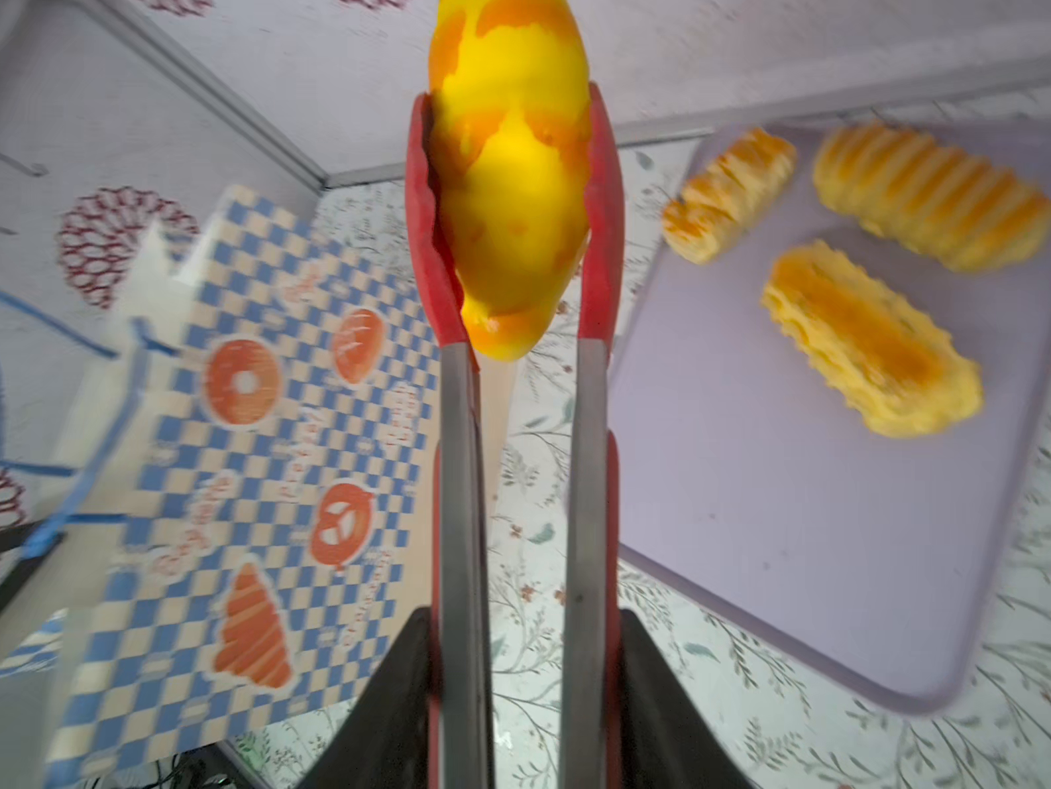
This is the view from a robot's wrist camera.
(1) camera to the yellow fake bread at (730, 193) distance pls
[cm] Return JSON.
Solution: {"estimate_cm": 35.9}
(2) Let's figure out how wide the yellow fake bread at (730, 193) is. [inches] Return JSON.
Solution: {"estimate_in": 2.3}
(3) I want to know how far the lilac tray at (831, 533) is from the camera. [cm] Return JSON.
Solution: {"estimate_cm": 30.4}
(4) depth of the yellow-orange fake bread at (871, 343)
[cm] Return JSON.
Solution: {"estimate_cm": 28.1}
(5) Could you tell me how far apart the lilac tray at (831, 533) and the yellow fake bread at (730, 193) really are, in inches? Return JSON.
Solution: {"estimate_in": 9.8}
